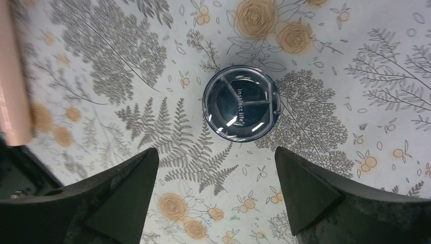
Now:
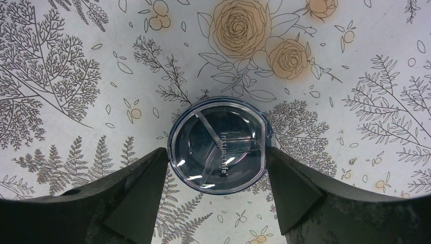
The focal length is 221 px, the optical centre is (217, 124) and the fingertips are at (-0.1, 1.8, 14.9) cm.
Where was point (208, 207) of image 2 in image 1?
[235, 159]
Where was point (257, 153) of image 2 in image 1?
[267, 109]
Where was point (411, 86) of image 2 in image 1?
[415, 54]
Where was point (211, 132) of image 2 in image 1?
[232, 90]
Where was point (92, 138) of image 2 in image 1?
[158, 98]
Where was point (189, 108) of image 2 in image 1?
[217, 73]
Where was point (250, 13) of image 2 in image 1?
[262, 7]
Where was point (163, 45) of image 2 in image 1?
[204, 34]
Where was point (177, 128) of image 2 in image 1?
[209, 88]
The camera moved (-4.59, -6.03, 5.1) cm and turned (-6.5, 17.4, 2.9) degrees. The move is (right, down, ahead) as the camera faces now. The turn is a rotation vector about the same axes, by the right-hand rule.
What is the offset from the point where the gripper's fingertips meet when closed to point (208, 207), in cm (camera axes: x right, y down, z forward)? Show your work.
In image 1: (235, 159)
Lens distortion: small
Corrected for the turn = (235, 159) rotated by (6.5, -17.4, -2.9) degrees = (168, 135)
Shift in y = 135 − 207 = -72 px
Pixels from centre = 135 − 124 = 11 px
Depth = (focal length × move down − pixels from centre × move ahead) / shift = (221 × (-6.03) − 11 × 5.1) / (-72) = (-1332.63 − 56.1) / (-72) = -1388.73 / (-72) = 19.3 cm
Right of the camera = (x − centre x) × depth / focal length = (208 − 217) × 19.3 / 221 = -0.8 cm
Down from the camera = (y − centre y) × depth / focal length = (207 − 124) × 19.3 / 221 = 7.2 cm
Offset = (right, down, depth) − fingertips = (-0.8, 7.2, 19.3) − (-0.1, 1.8, 14.9) = (-0.7, 5.4, 4.4) cm
Would closing now pinch that exact spot? no
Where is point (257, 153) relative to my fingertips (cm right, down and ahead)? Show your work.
In image 1: (267, 109)
Lens distortion: small
Corrected for the turn = (267, 109) rotated by (6.5, -17.4, -2.9) degrees = (198, 83)
Shift in y = 83 − 153 = -70 px
Pixels from centre = 83 − 124 = -41 px
Depth = (focal length × move down − pixels from centre × move ahead) / shift = (221 × (-6.03) − (-41) × 5.1) / (-70) = (-1332.63 − (-209.1)) / (-70) = -1123.53 / (-70) = 16.1 cm
Right of the camera = (x − centre x) × depth / focal length = (257 − 217) × 16.1 / 221 = 2.9 cm
Down from the camera = (y − centre y) × depth / focal length = (153 − 124) × 16.1 / 221 = 2.1 cm
Offset = (right, down, depth) − fingertips = (2.9, 2.1, 16.1) − (-0.1, 1.8, 14.9) = (3.0, 0.3, 1.2) cm
Would closing now pinch that exact spot? maybe
